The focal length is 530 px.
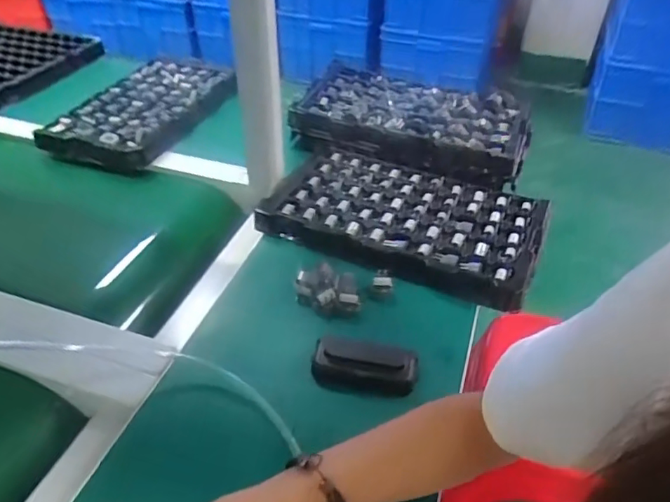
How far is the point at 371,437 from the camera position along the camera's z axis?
43.8cm

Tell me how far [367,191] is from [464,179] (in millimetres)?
152

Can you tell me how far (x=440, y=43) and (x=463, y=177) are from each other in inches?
80.52

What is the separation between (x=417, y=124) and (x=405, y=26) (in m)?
1.88

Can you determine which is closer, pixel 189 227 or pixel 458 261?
pixel 458 261

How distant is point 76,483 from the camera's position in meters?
0.50

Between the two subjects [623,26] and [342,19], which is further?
[342,19]

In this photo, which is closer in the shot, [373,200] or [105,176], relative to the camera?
[373,200]

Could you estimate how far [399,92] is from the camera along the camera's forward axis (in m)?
0.94

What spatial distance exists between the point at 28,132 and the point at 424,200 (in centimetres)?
70.0

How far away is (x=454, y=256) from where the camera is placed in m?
0.67

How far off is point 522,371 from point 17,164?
89.6cm

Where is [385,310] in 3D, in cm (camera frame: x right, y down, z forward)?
(6.0, 7.1, 63.2)

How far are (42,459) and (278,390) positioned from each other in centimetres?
29.2

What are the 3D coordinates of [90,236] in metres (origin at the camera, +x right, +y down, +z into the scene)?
(-0.442, -0.026, 0.970)

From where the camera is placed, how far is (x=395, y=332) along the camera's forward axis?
0.60 meters

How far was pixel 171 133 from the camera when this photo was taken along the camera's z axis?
3.027 feet

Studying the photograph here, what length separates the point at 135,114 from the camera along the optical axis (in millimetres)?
943

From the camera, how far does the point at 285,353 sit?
1.892ft

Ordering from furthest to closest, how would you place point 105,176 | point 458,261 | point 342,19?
1. point 342,19
2. point 105,176
3. point 458,261

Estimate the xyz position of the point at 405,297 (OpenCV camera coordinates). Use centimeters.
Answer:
(8.6, 5.7, 65.5)

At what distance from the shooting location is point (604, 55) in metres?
2.35

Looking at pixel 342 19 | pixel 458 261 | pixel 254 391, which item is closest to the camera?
pixel 254 391
